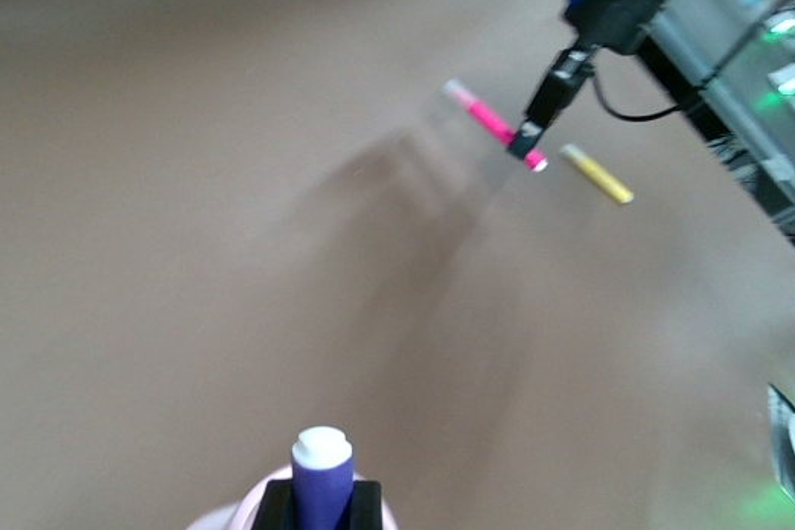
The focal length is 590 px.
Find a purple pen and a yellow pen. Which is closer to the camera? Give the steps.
Purple pen: pixel (320, 453), depth: about 14.8 cm
Yellow pen: pixel (585, 163), depth: about 86.7 cm
Depths: 14.8 < 86.7
Answer: purple pen
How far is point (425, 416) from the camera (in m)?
0.471
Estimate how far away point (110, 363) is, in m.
0.351
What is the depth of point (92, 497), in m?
0.311
